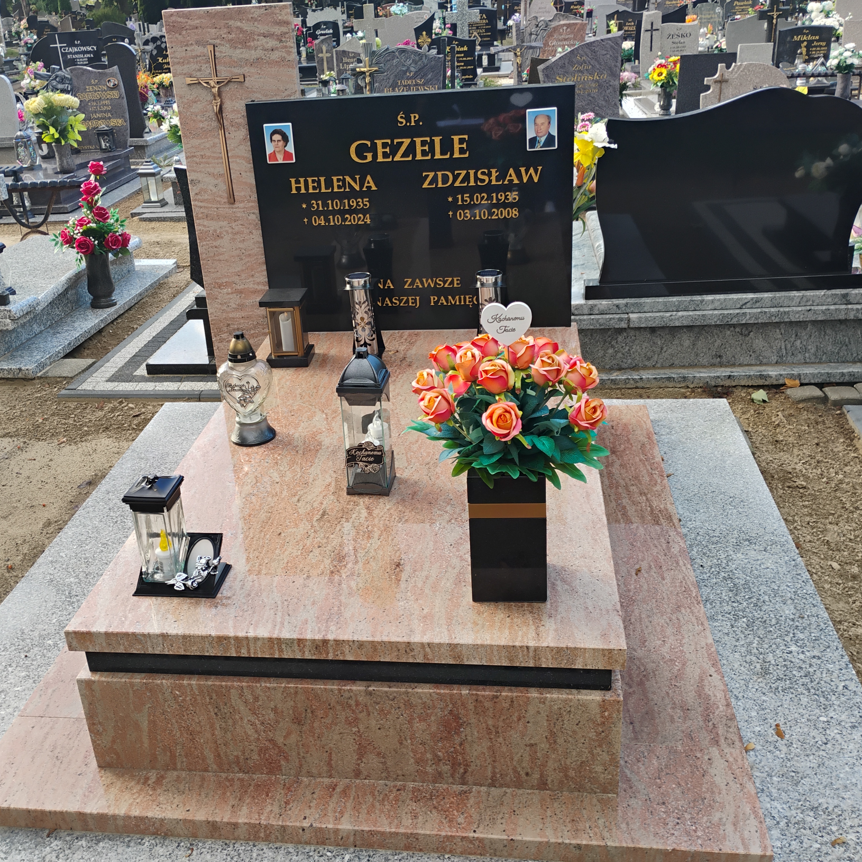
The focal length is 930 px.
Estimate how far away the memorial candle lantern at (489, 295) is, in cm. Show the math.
Endpoints: (483, 269), (485, 331)
Actual span ~ 19.5 cm
Apparent span = sqrt((485 - 483)**2 + (331 - 269)**2) = 62 px
Depth = focal length * actual span / apparent span = 930 * 19.5 / 62 = 292.5 cm
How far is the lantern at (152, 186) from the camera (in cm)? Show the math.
Endpoints: (146, 160), (155, 207)
Actual span ~ 33.3 cm
Apparent span = sqrt((155 - 146)**2 + (207 - 160)**2) = 48 px
Depth = focal length * actual span / apparent span = 930 * 33.3 / 48 = 645.2 cm
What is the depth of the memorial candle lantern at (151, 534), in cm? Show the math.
Endpoints: (151, 476), (161, 581)
Actual span ~ 20.9 cm
Apparent span = sqrt((161 - 151)**2 + (581 - 476)**2) = 105 px
Depth = focal length * actual span / apparent span = 930 * 20.9 / 105 = 185.1 cm
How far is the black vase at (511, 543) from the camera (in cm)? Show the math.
Endpoints: (506, 476), (506, 601)
Actual span ~ 24.1 cm
Apparent span = 601 - 476 = 125 px
Depth = focal length * actual span / apparent span = 930 * 24.1 / 125 = 179.3 cm
